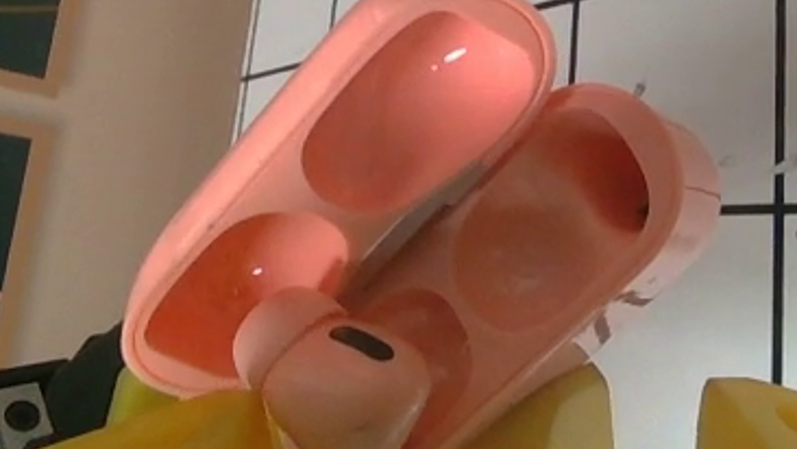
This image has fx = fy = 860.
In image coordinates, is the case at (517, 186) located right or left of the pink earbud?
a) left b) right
b) right
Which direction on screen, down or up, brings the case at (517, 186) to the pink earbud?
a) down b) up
a) down
